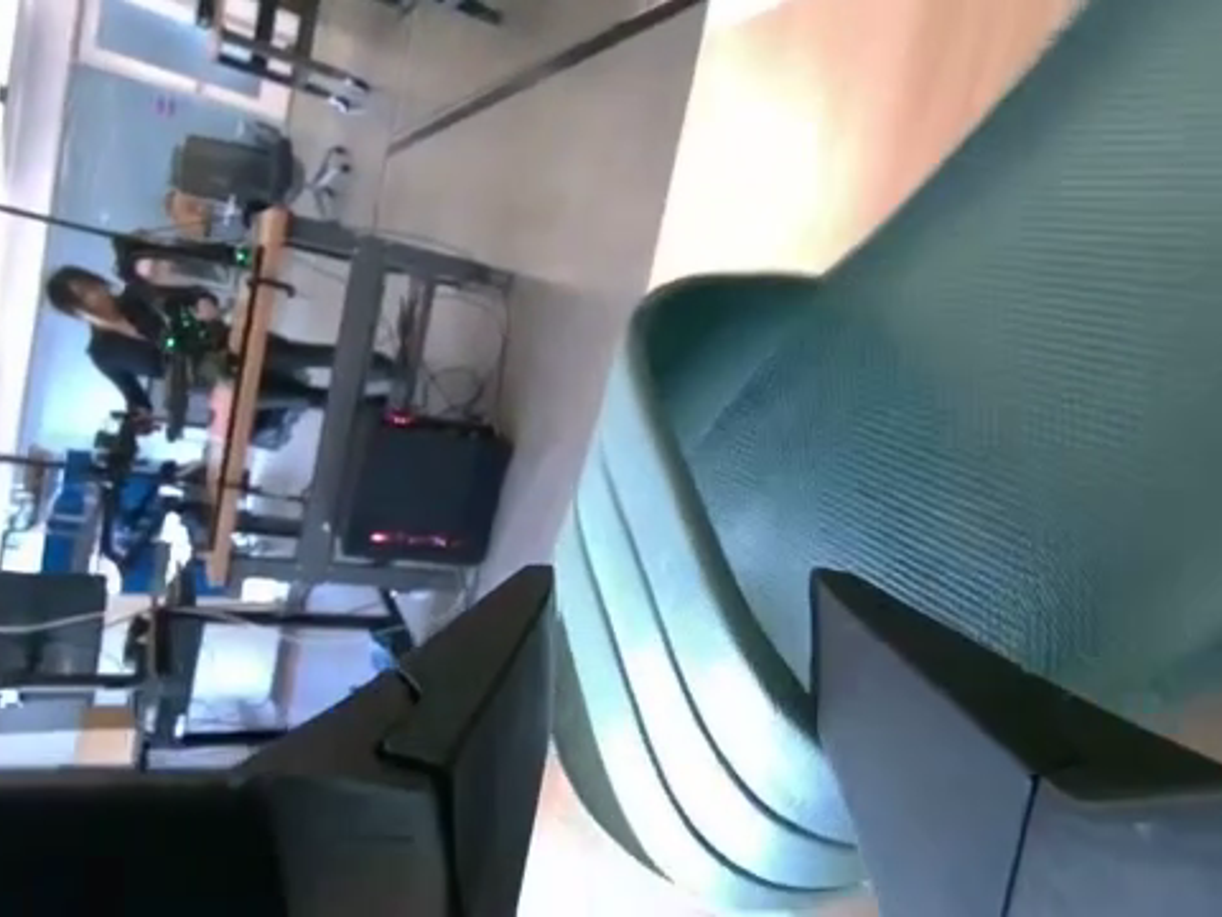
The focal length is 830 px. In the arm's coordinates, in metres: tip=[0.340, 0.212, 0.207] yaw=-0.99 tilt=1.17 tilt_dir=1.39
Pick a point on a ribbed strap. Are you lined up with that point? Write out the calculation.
Ribbed strap: at (688, 635)
Where the gripper would land, going straight down: (743, 614)
Gap right in the picture: about -0.012 m
Gap up in the picture: about -0.002 m
Picture right, in the arm's axes = (cos(yaw), sin(yaw)) = (cos(-0.99), sin(-0.99)) = (0.549, -0.836)
Picture up, in the arm's axes = (-sin(yaw), cos(yaw)) = (0.836, 0.549)
Move = gap right * picture right + gap up * picture up = -0.012 * (0.549, -0.836) + (-0.002) * (0.836, 0.549) = (-0.008, 0.009) m
Target = tip + move = (0.340, 0.212) + (-0.008, 0.009) = (0.332, 0.221) m
Length of the move = sqrt((-0.008)^2 + 0.009^2) = 0.012 m
Lined up (within 0.02 m)? 0.012 < 0.02, so yes
